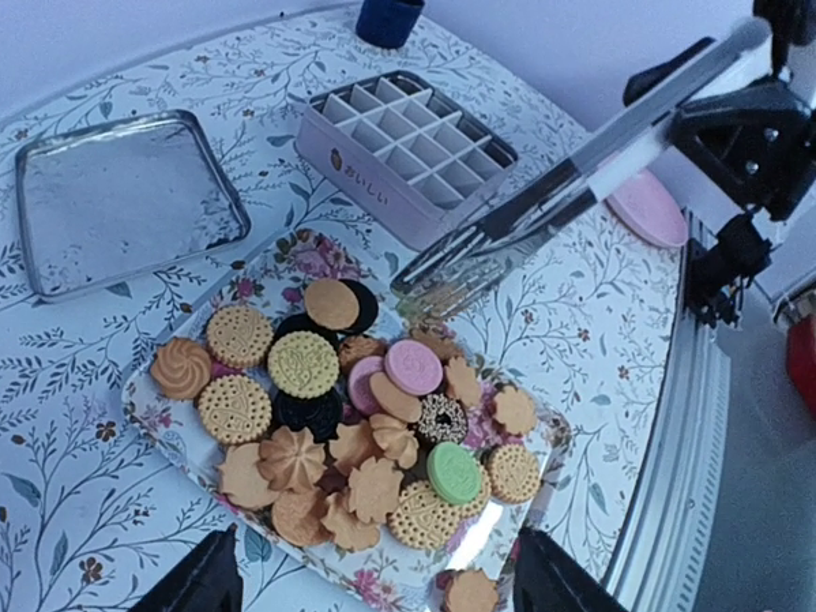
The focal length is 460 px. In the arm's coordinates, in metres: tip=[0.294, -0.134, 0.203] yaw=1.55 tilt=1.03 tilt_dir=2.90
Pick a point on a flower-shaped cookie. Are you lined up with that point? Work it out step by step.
Flower-shaped cookie: at (293, 460)
Going straight down, the gripper lands at: (271, 564)
Gap right in the image ~ 0.007 m
Gap up in the image ~ 0.063 m
Image right, in the arm's axes = (cos(yaw), sin(yaw)) = (cos(1.55), sin(1.55)) = (0.021, 1.000)
Image up, in the arm's axes = (-sin(yaw), cos(yaw)) = (-1.000, 0.021)
Move = gap right * image right + gap up * image up = 0.007 * (0.021, 1.000) + 0.063 * (-1.000, 0.021) = (-0.063, 0.008) m
Target = tip + move = (0.294, -0.134) + (-0.063, 0.008) = (0.231, -0.126) m
Distance to move = sqrt((-0.063)**2 + 0.008**2) = 0.064 m
Lined up (within 0.02 m)? 0.064 >= 0.02, so no
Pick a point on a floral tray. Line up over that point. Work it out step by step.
Floral tray: at (394, 578)
Going straight down, the gripper lands at: (271, 564)
Gap right in the image ~ 0.080 m
Gap up in the image ~ -0.007 m
Image right, in the arm's axes = (cos(yaw), sin(yaw)) = (cos(1.55), sin(1.55)) = (0.021, 1.000)
Image up, in the arm's axes = (-sin(yaw), cos(yaw)) = (-1.000, 0.021)
Move = gap right * image right + gap up * image up = 0.080 * (0.021, 1.000) + (-0.007) * (-1.000, 0.021) = (0.009, 0.080) m
Target = tip + move = (0.294, -0.134) + (0.009, 0.080) = (0.303, -0.054) m
Distance to move = sqrt(0.009**2 + 0.080**2) = 0.081 m
Lined up to begin with (within 0.02 m)? 0.081 >= 0.02, so no
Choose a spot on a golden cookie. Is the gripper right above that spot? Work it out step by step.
Golden cookie: at (233, 402)
Going straight down, the gripper lands at: (271, 564)
Gap right in the image ~ -0.033 m
Gap up in the image ~ 0.099 m
Image right, in the arm's axes = (cos(yaw), sin(yaw)) = (cos(1.55), sin(1.55)) = (0.021, 1.000)
Image up, in the arm's axes = (-sin(yaw), cos(yaw)) = (-1.000, 0.021)
Move = gap right * image right + gap up * image up = -0.033 * (0.021, 1.000) + 0.099 * (-1.000, 0.021) = (-0.100, -0.031) m
Target = tip + move = (0.294, -0.134) + (-0.100, -0.031) = (0.194, -0.165) m
Distance to move = sqrt((-0.100)**2 + (-0.031)**2) = 0.105 m
Lined up (within 0.02 m)? 0.105 >= 0.02, so no
